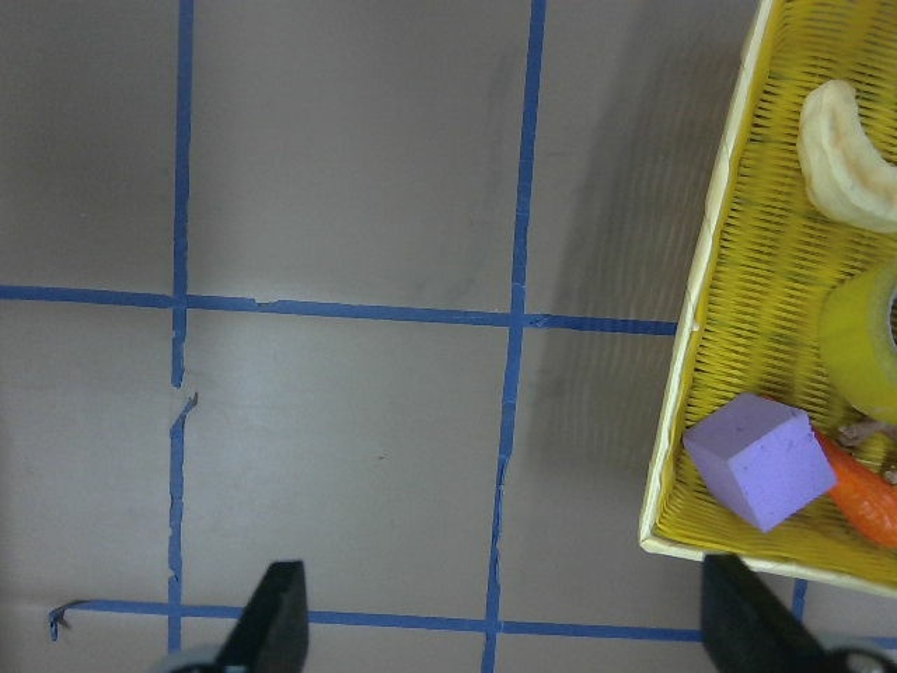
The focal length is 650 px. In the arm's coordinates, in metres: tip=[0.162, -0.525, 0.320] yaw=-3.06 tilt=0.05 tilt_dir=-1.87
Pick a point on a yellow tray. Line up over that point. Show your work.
Yellow tray: at (771, 258)
Where the gripper would land: (463, 392)
Gap right in the picture ≈ 0.222 m
Gap up in the picture ≈ 0.094 m
Picture right, in the arm's axes = (cos(yaw), sin(yaw)) = (cos(-3.06), sin(-3.06)) = (-0.997, -0.082)
Picture up, in the arm's axes = (-sin(yaw), cos(yaw)) = (0.082, -0.997)
Move = gap right × picture right + gap up × picture up = 0.222 × (-0.997, -0.082) + 0.094 × (0.082, -0.997) = (-0.214, -0.112) m
Target = tip + move = (0.162, -0.525) + (-0.214, -0.112) = (-0.052, -0.637) m
Length of the move = √((-0.214)² + (-0.112)²) = 0.242 m
Lined up already (within 0.02 m)? 0.242 ≥ 0.02, so no
